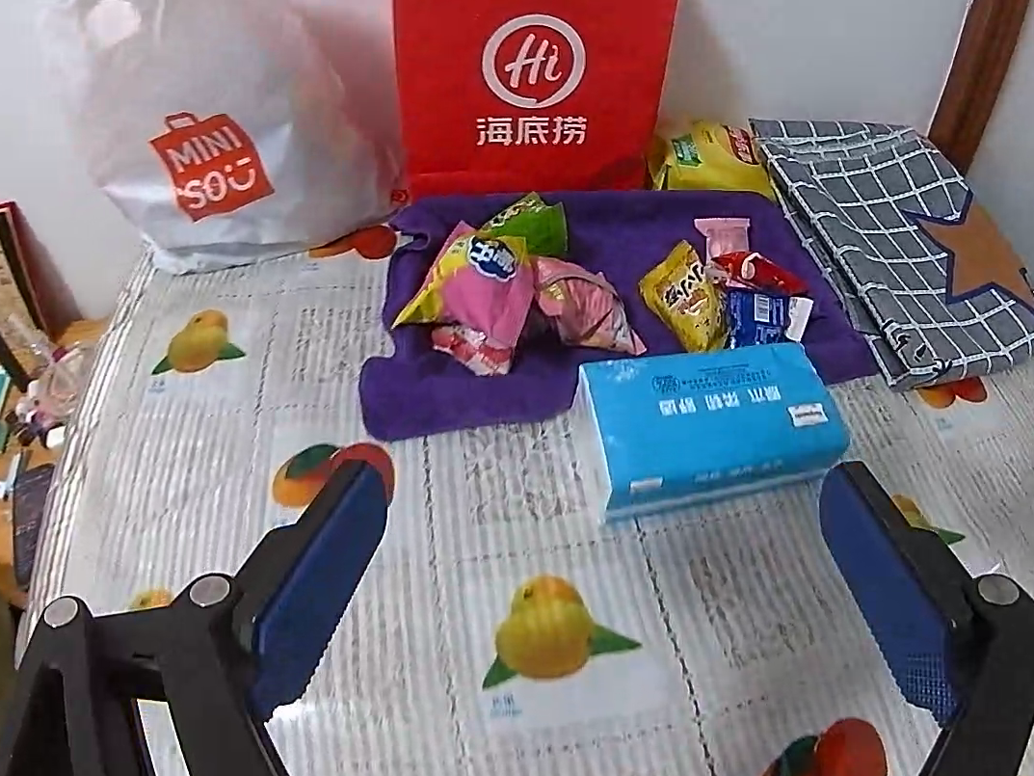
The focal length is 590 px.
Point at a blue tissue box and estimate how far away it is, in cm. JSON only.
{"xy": [711, 421], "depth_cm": 33.4}
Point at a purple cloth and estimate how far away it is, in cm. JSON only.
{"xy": [461, 388], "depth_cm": 36.3}
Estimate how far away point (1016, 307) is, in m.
0.492
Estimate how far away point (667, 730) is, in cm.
25.1
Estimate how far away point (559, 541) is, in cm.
33.2
